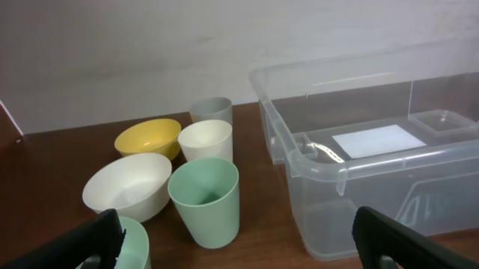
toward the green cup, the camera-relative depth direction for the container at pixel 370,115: closer
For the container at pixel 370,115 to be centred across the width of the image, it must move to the left.
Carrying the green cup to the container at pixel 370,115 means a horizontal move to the right in the frame.
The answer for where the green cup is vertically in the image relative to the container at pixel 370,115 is down.
